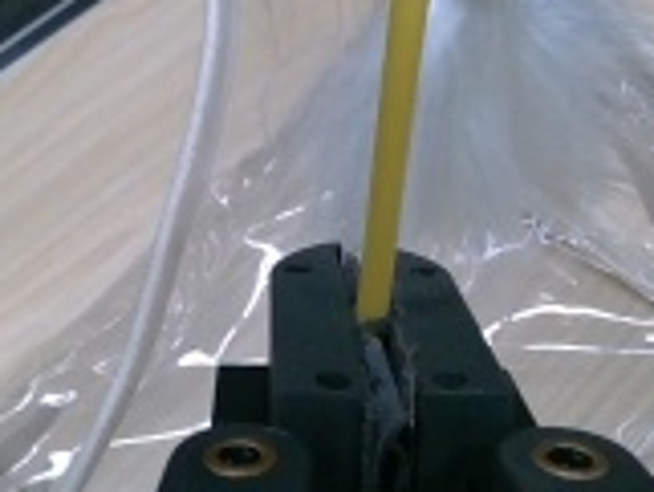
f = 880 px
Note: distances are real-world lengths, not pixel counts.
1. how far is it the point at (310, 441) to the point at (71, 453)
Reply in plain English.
The distance from the point at (310, 441) to the point at (71, 453) is 26.9 cm.
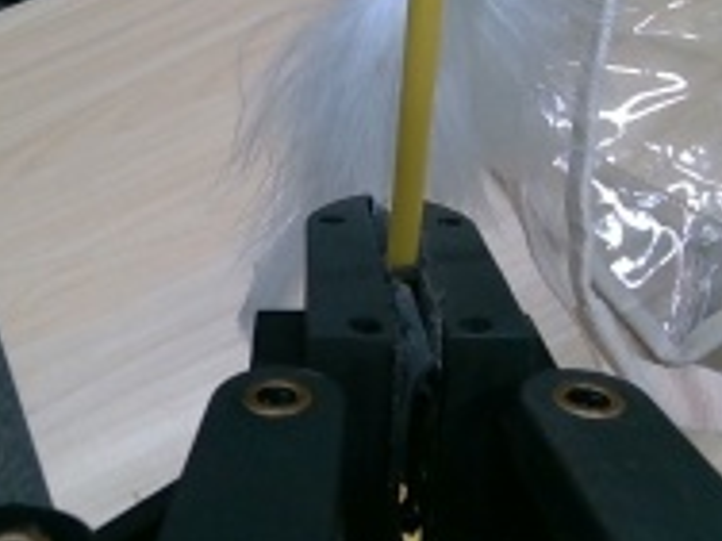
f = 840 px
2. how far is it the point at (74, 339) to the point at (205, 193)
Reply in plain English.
The distance from the point at (74, 339) to the point at (205, 193) is 8.7 cm.
